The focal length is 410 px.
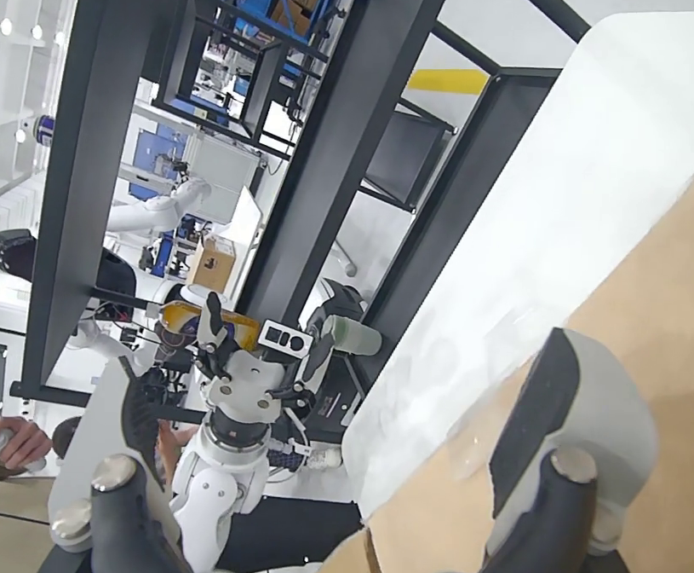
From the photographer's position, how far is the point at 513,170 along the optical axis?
1.477 ft

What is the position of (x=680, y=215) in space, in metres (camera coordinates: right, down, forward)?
(0.113, -0.024, 0.134)

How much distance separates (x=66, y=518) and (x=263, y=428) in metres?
0.363

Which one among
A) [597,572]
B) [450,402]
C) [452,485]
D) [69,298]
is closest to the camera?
[597,572]

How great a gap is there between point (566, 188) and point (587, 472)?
0.375 metres

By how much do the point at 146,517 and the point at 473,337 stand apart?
1.321ft

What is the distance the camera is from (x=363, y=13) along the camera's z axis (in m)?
0.737

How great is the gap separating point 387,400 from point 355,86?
0.481 metres

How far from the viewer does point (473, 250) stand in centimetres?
47.7

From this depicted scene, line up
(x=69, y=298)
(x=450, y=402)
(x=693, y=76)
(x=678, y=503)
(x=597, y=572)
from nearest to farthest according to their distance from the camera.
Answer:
(x=597, y=572)
(x=678, y=503)
(x=693, y=76)
(x=450, y=402)
(x=69, y=298)

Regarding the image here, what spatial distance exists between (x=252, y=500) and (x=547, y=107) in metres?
0.542

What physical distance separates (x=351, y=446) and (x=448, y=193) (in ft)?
2.045

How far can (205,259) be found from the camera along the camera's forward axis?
1.687 meters

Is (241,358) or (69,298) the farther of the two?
(69,298)

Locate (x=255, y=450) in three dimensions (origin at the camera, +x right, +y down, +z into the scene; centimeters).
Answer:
(-9.8, 17.5, 43.6)

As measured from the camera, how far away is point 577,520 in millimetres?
63

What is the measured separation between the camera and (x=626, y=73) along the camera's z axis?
35.3cm

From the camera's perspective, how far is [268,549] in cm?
84.5

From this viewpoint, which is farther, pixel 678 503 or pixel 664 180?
pixel 664 180

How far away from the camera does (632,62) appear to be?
35.0 centimetres

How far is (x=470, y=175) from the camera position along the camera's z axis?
0.906 m

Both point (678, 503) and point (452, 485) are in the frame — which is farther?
point (452, 485)

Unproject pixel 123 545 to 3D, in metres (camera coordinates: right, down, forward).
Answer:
(-0.037, 0.043, 0.066)
